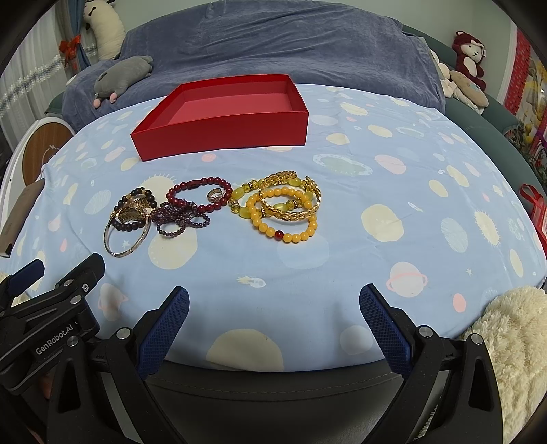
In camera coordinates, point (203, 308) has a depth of 0.145m.
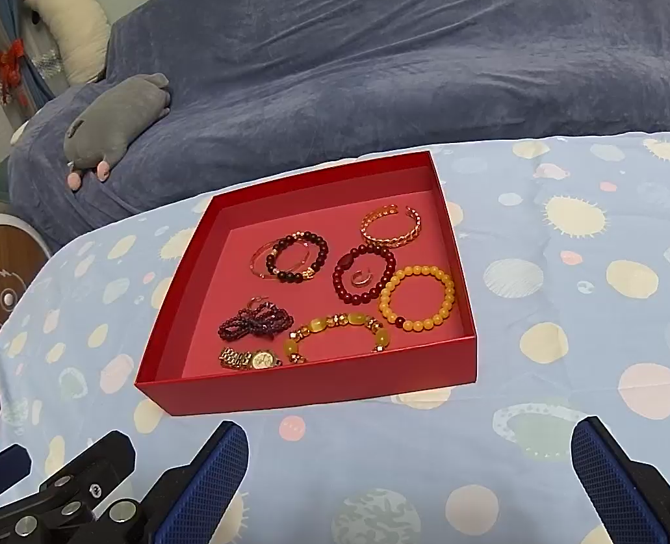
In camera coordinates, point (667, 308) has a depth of 0.233m.
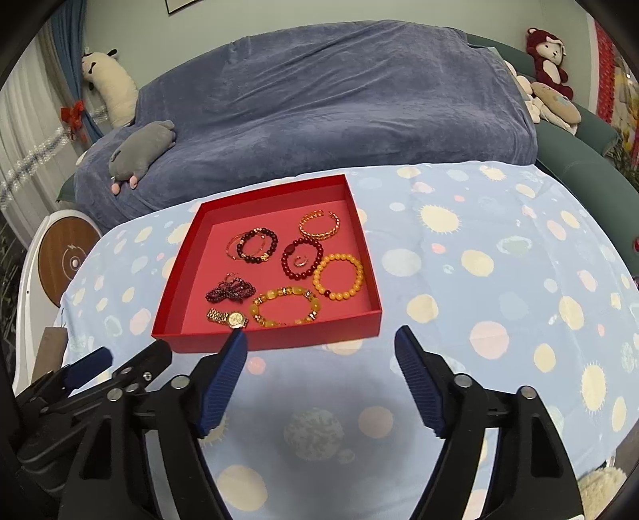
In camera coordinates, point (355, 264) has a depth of 0.296m.
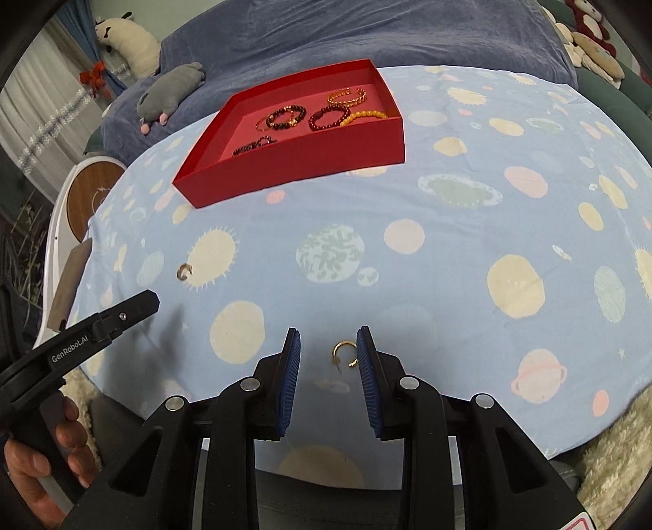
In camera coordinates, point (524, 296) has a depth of 0.131m.
